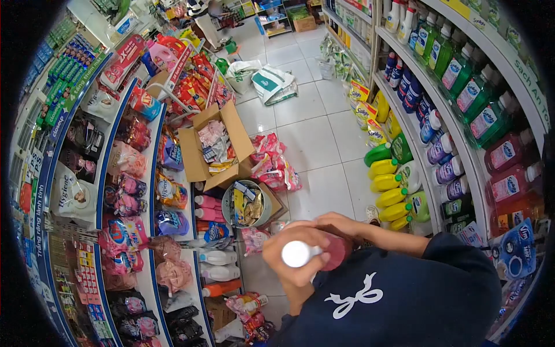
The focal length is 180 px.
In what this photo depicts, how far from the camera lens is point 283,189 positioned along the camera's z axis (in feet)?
4.59

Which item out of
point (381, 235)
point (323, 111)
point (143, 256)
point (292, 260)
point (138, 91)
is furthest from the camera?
point (323, 111)

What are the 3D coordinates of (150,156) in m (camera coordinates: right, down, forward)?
(-0.773, -0.104, 0.822)

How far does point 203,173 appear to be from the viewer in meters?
1.03

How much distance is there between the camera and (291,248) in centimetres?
19.4

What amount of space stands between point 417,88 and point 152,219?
5.225ft

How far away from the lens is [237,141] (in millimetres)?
1020

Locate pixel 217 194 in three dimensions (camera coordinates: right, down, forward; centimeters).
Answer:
(-46.7, 14.4, 119.6)

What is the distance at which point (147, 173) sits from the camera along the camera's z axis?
0.79 m

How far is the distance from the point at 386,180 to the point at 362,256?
877mm

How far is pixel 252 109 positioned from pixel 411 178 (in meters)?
1.62

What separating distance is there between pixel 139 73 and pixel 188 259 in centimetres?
194.5

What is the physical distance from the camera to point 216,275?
1.01 m

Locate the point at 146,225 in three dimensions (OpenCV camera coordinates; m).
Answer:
(-0.712, 0.264, 0.696)

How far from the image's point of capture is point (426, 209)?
0.86 metres

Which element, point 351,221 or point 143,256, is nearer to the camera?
point 351,221

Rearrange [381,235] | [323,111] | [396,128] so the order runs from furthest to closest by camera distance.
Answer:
[323,111], [396,128], [381,235]

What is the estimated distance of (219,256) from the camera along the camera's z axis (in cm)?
111.9

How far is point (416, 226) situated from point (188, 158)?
159.7cm

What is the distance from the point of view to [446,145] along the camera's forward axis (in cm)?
55.7

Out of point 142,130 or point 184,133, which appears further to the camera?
point 184,133

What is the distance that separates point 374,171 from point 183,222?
4.490 feet

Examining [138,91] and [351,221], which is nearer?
[351,221]
